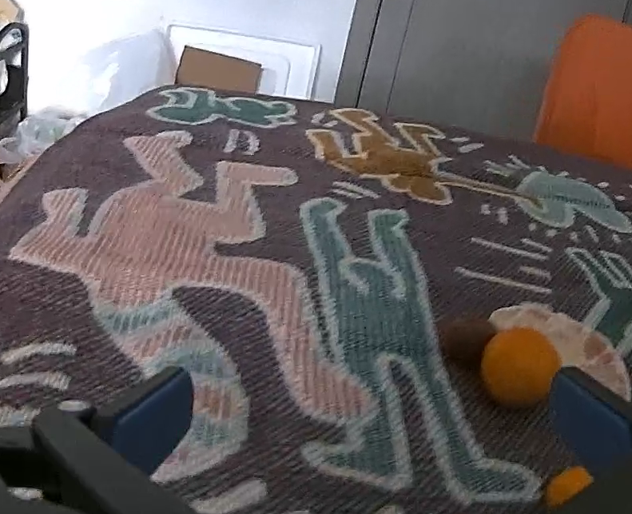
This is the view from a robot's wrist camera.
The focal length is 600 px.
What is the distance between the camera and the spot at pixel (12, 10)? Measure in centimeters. 149.5
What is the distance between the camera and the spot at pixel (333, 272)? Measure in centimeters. 32.5
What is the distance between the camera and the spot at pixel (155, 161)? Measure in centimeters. 40.5
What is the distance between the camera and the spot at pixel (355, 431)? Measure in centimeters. 23.5
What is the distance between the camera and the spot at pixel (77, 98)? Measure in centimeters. 164.6
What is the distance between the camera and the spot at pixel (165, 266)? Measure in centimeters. 30.0
